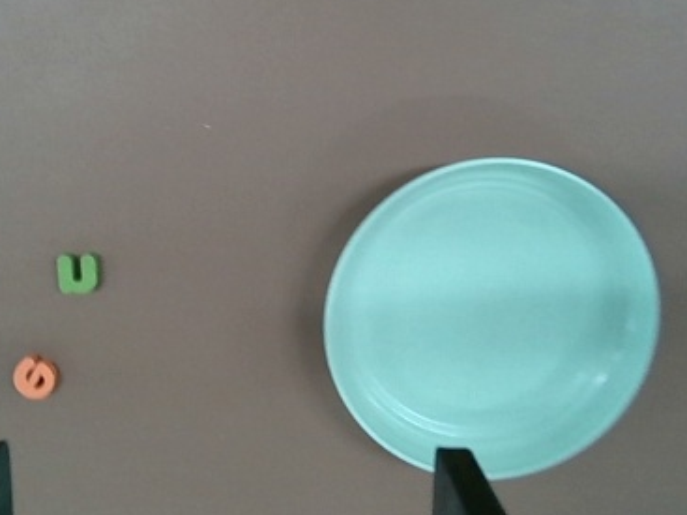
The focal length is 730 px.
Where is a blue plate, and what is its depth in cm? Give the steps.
Pixel: (493, 298)
Edge pixels: (328, 293), (656, 340)
Size in pixels = √((656 − 328)² + (340 − 293)²) = 331 px
Actual size ≈ 19.8 cm
Distance = focal length × actual size / size in pixels = 730 × 19.8 / 331 = 43.7 cm
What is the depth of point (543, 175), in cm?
41.5
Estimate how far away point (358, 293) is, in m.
0.439
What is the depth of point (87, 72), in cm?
42.8
